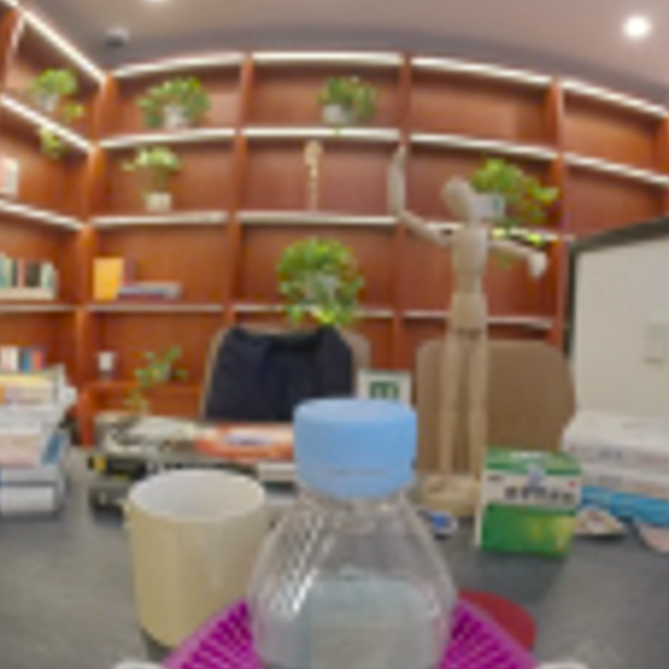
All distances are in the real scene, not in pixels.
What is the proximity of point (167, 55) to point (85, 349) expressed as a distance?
1.563 meters

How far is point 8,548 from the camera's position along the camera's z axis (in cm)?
32.2

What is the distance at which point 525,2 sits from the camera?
5.984 ft

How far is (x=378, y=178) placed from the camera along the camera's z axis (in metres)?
2.436

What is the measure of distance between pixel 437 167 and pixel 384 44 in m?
0.692

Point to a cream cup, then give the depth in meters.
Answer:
[196,554], 0.239 meters

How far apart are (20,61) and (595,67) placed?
2.890m

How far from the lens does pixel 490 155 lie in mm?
2376

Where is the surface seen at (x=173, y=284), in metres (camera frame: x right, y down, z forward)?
(-0.785, -0.254, 2.414)

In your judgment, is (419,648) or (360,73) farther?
(360,73)

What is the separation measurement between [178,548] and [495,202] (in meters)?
2.280

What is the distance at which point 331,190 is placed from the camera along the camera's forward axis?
2.440m

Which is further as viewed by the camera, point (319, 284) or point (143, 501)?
point (319, 284)

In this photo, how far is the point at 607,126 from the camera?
2390mm

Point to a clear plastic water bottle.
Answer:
(349, 630)

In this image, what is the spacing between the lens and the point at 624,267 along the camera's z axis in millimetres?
1069

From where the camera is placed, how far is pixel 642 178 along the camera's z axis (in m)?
2.316

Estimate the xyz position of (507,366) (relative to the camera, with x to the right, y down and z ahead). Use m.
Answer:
(0.382, 0.066, 1.090)

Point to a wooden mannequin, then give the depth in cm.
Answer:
(454, 337), 48.5 cm

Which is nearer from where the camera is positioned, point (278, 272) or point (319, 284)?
point (319, 284)
